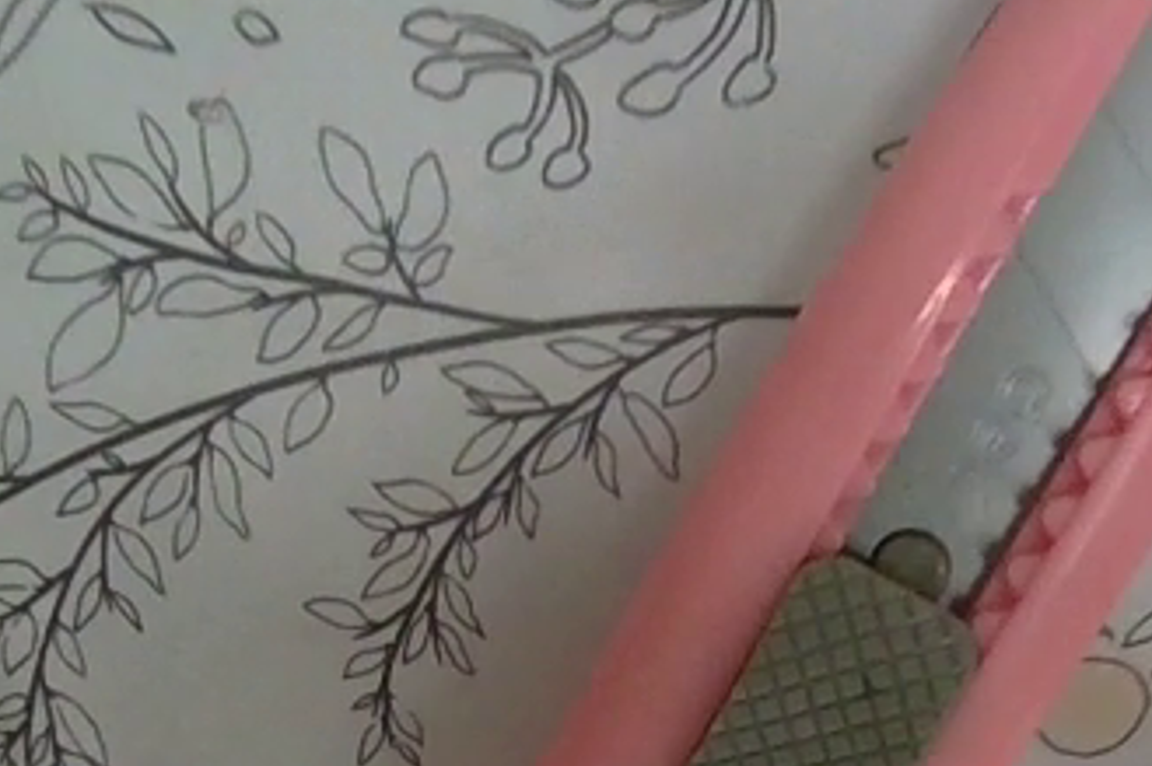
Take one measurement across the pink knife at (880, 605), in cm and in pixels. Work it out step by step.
True span ~ 2.8 cm
Endpoints: (697, 486), (1045, 714)
Span in pixels = sqrt((1045 - 697)**2 + (714 - 486)**2) = 416 px
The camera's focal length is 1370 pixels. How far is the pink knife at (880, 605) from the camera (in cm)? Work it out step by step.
Distance from the camera = focal length * true span / span in pixels = 1370 * 2.8 / 416 = 9.2 cm
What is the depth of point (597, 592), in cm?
10.4
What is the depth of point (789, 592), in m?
0.090
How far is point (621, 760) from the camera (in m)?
0.095
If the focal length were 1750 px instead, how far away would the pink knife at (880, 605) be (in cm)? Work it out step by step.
Distance from the camera = focal length * true span / span in pixels = 1750 * 2.8 / 416 = 11.8 cm
